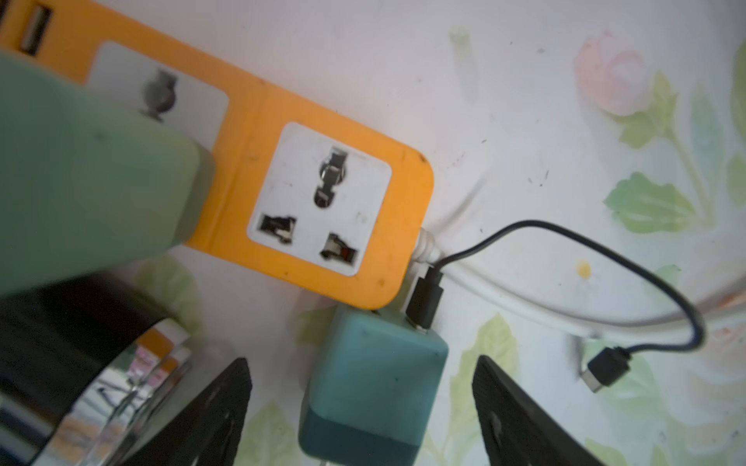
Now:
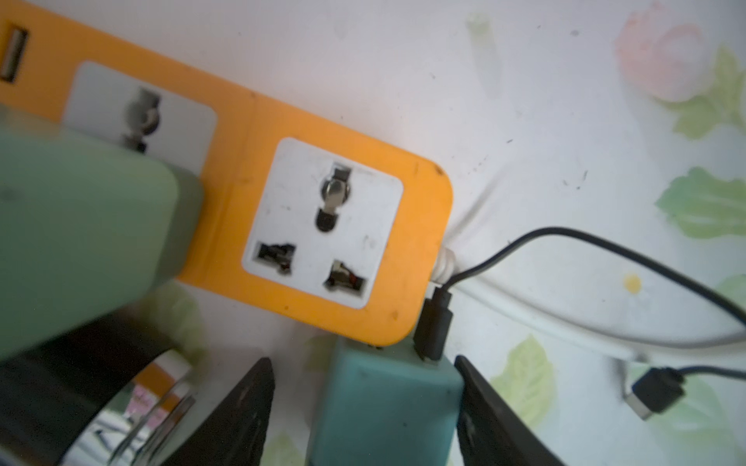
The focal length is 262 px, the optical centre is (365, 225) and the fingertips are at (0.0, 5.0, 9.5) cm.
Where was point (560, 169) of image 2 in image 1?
[526, 168]
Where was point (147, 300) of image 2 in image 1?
[145, 273]
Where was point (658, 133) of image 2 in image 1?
[607, 141]
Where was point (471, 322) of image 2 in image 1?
[447, 300]
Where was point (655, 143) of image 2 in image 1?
[604, 150]
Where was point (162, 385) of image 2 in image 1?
[163, 348]
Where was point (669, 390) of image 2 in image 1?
[618, 366]
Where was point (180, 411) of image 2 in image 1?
[178, 373]
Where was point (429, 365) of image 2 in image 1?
[420, 332]
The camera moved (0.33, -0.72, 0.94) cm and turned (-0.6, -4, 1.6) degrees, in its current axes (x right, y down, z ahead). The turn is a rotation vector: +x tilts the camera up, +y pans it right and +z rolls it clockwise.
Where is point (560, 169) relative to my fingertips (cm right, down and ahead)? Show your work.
Match in image 1: (526, 168)
Lens distortion: small
Without the rotation = (526, 168) rotated by (0.6, 4, -1.6) degrees = (551, 157)
Disparity in y = 157 − 169 = -12 px
Pixels from centre = 157 − 225 = -68 px
Depth = (focal length × move down − pixels from centre × move ahead) / disparity = (262 × (-0.72) − (-68) × 0.94) / (-12) = (-188.64 − (-63.92)) / (-12) = -124.72 / (-12) = 10.4 cm
Right of the camera = (x − centre x) × depth / focal length = (560 − 365) × 10.4 / 262 = 7.7 cm
Down from the camera = (y − centre y) × depth / focal length = (169 − 225) × 10.4 / 262 = -2.2 cm
Offset = (right, down, depth) − fingertips = (7.7, -2.2, 10.4) − (0.0, 5.0, 9.5) = (7.7, -7.2, 0.9) cm
Is that point where the fingertips would close? no
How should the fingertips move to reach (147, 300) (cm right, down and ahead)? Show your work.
Match in image 1: (145, 273)
Lens distortion: small
Without the rotation = (145, 273) rotated by (0.6, 4, -1.6) degrees = (176, 273)
Disparity in x = 176 − 147 = 29 px
Pixels from centre = 176 − 365 = -189 px
Depth = (focal length × move right − pixels from centre × move ahead) / disparity = (262 × 0.33 − (-189) × 0.94) / 29 = (86.46 − (-177.66)) / 29 = 264.12 / 29 = 9.1 cm
Right of the camera ≈ -7.6 cm
Down from the camera ≈ 2.4 cm
Offset = (right, down, depth) − fingertips = (-7.6, 2.4, 9.1) − (0.0, 5.0, 9.5) = (-7.6, -2.6, -0.4) cm
Is that point where the fingertips would close? no
